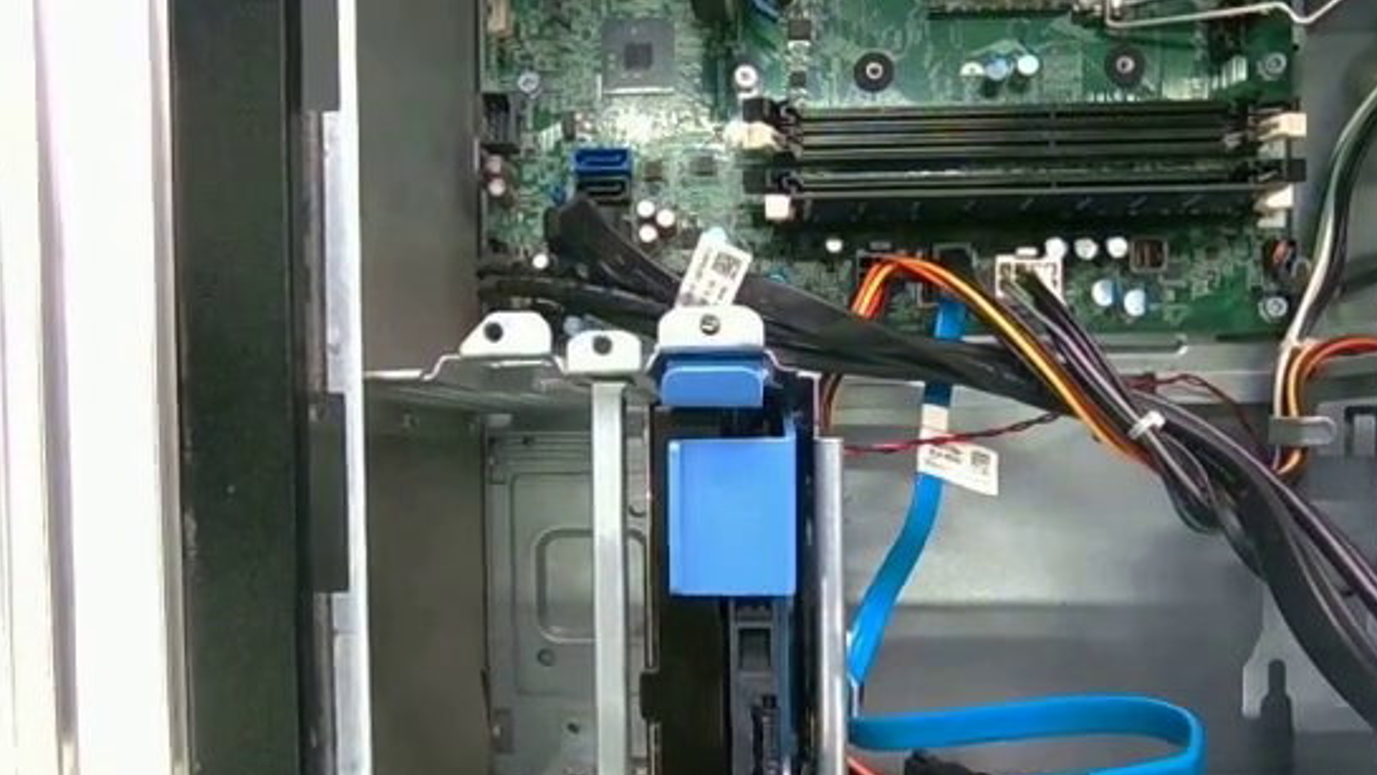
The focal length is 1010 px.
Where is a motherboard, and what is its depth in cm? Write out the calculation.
Position in the image: (832, 61)
Edges: (483, 97), (1292, 97)
Size in the image = 1292 - 483 = 809 px
Real size ≈ 24.2 cm
Distance from the camera = focal length × real size / size in the image = 1010 × 24.2 / 809 = 30.2 cm
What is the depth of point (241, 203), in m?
0.15
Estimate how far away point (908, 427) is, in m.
0.32
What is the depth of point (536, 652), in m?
0.32
